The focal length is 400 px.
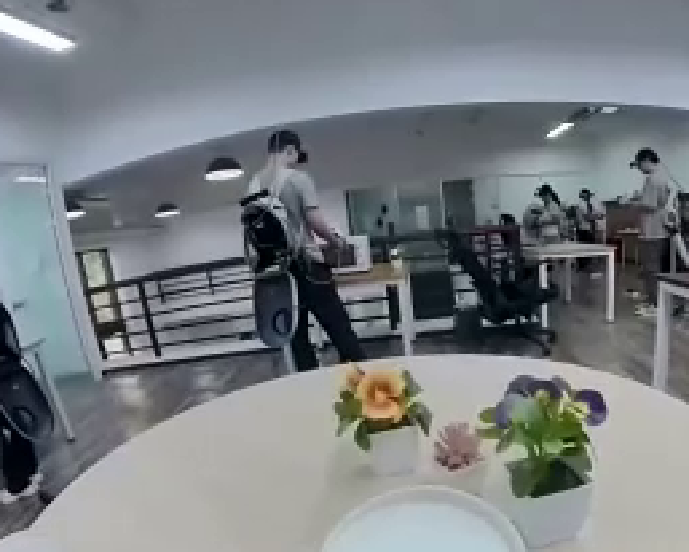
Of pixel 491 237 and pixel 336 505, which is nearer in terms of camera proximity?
pixel 336 505

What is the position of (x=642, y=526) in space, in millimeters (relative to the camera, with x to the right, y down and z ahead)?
(277, 228, 267)

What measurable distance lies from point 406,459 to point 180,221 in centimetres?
512.3

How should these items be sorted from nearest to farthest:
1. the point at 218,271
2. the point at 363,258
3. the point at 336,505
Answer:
the point at 336,505, the point at 363,258, the point at 218,271

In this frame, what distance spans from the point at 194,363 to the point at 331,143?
2941mm

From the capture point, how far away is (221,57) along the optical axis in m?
3.622

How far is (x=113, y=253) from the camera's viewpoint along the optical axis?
5145 mm

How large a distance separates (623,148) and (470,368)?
5379mm

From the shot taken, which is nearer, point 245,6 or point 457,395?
point 457,395

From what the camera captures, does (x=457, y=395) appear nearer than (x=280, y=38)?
Yes

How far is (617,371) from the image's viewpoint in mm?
2198

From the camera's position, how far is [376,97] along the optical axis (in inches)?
141.15

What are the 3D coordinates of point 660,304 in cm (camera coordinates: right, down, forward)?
(148.1, 7.2, 156.7)

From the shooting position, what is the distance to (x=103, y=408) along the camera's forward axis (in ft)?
10.553

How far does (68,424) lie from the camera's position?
2696 mm

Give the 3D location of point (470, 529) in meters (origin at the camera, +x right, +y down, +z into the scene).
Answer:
(0.030, 0.062, 0.083)

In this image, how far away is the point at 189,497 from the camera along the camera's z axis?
475 mm

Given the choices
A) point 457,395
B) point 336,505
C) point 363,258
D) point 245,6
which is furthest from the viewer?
point 245,6

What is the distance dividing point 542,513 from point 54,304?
15.951ft

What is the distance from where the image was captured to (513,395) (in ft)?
1.052

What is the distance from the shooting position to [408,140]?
4908 millimetres

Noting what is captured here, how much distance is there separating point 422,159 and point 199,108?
2.556 meters

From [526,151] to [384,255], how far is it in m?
2.677
